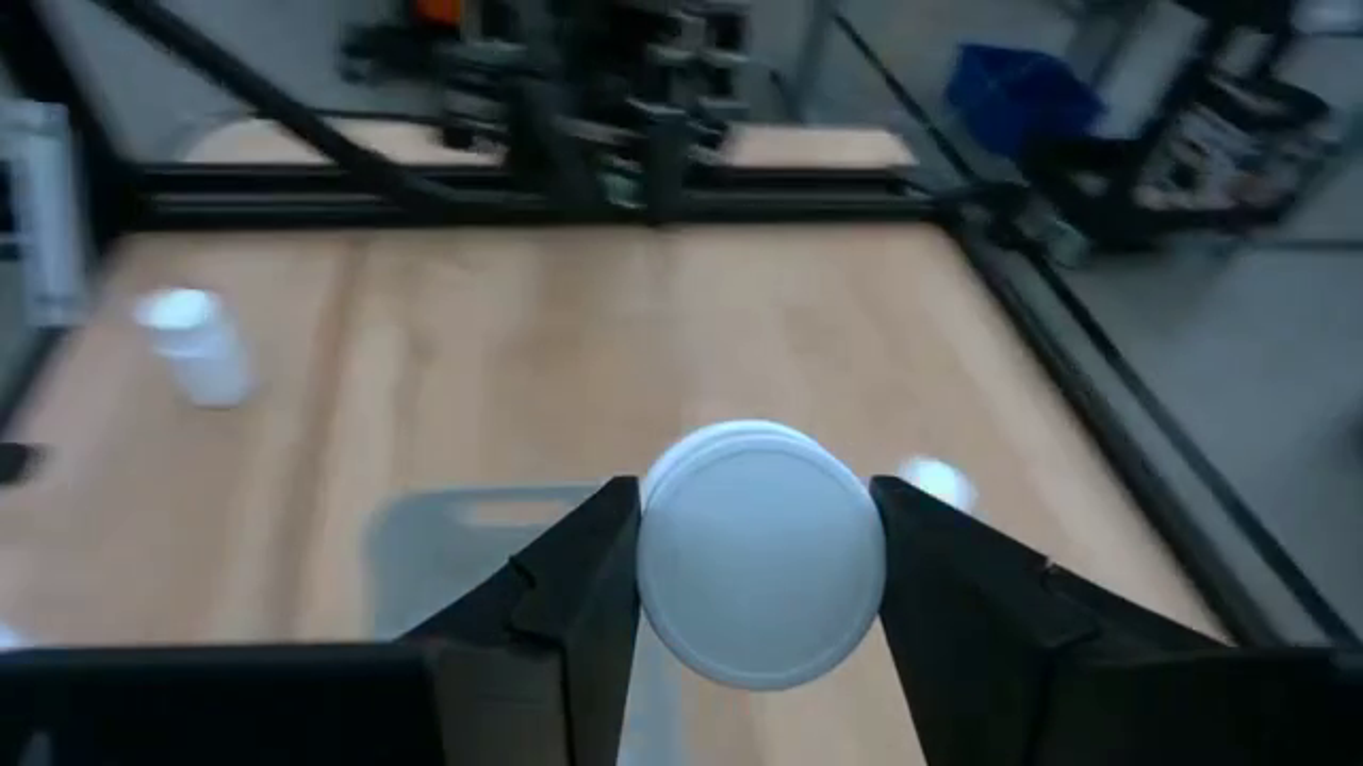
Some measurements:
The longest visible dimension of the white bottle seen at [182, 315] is 0.081 m.
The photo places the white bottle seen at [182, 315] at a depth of 0.400 m.
